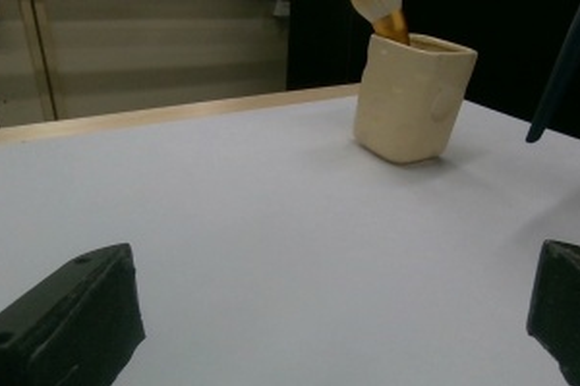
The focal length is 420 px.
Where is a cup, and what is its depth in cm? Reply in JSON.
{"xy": [418, 74], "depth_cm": 36.5}
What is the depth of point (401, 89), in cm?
37.9
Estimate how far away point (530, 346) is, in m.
0.234
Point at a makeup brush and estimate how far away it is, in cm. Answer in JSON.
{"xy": [393, 22], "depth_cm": 38.2}
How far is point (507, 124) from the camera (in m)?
0.574
